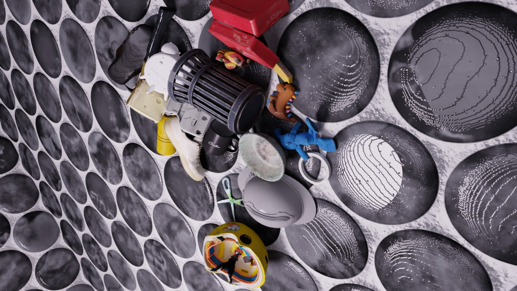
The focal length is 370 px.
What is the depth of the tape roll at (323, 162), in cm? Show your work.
Edges: (314, 151), (314, 184)
Actual size across the view ≈ 8.8 cm
Apparent size = 184 - 151 = 33 px
Depth = focal length · actual size / apparent size = 370 · 8.8 / 33 = 98.7 cm
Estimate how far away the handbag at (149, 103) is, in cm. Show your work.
Edges: (131, 92), (164, 112)
Actual size across the view ≈ 12.9 cm
Apparent size = √((164 - 131)² + (112 - 92)²) = 39 px
Depth = focal length · actual size / apparent size = 370 · 12.9 / 39 = 122.4 cm
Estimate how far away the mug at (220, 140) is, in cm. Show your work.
Edges: (225, 125), (209, 154)
Actual size across the view ≈ 10.2 cm
Apparent size = √((225 - 209)² + (154 - 125)²) = 33 px
Depth = focal length · actual size / apparent size = 370 · 10.2 / 33 = 114.4 cm
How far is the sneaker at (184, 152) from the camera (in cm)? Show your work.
Edges: (171, 117), (202, 178)
Actual size across the view ≈ 22.9 cm
Apparent size = √((202 - 171)² + (178 - 117)²) = 68 px
Depth = focal length · actual size / apparent size = 370 · 22.9 / 68 = 124.6 cm
